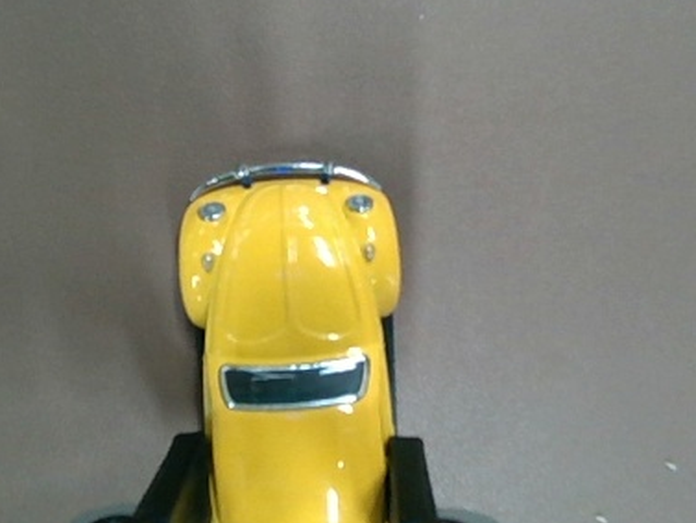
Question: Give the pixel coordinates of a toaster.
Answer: no toaster in view

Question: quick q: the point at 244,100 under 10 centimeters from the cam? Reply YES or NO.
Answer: NO

